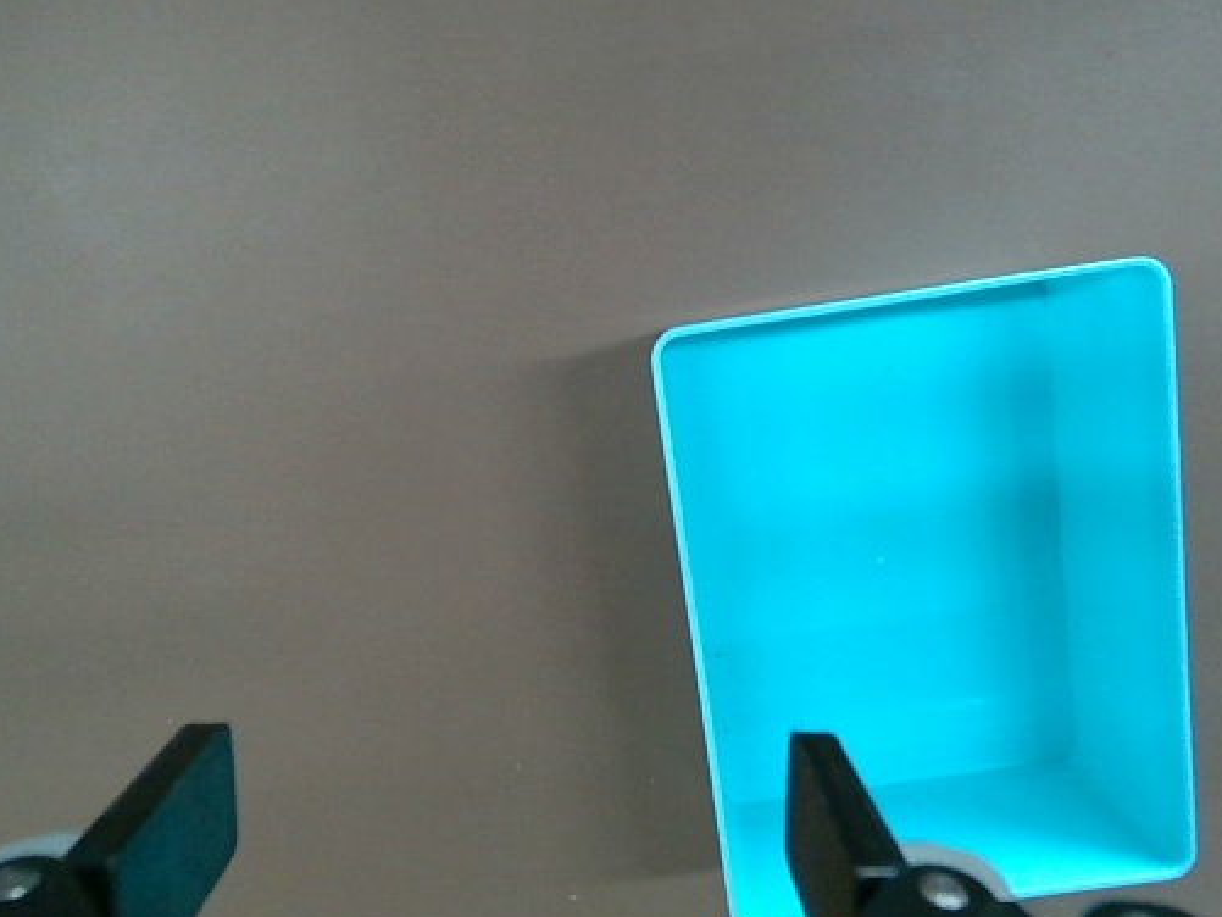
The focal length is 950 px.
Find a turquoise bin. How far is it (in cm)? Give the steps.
Location: (925, 484)
Opposite edges: (907, 294), (985, 859)
Span in pixels = √((985 - 907)² + (859 - 294)²) = 570 px
Actual span ≈ 31.5 cm
Depth = focal length · actual span / span in pixels = 950 · 31.5 / 570 = 52.5 cm
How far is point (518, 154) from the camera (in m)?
0.518
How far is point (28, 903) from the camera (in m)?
0.102
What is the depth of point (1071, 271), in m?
0.435
